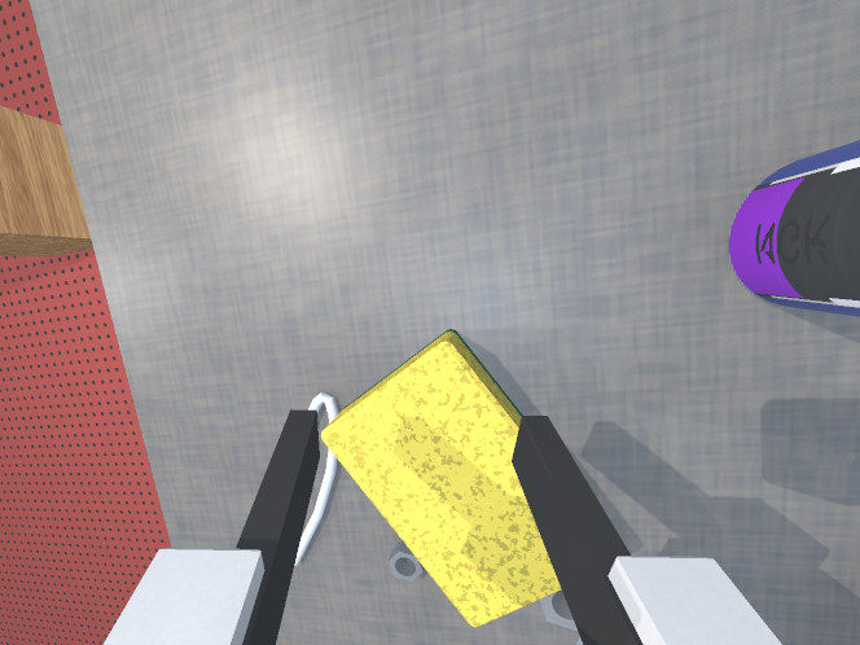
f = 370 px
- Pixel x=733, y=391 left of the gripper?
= Nope
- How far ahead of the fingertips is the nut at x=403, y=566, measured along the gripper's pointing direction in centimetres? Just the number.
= 3.2
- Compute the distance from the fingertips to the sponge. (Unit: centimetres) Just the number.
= 4.6
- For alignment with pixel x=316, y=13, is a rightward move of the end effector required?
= Nope
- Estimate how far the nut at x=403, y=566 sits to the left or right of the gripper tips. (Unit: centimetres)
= 0.2 left
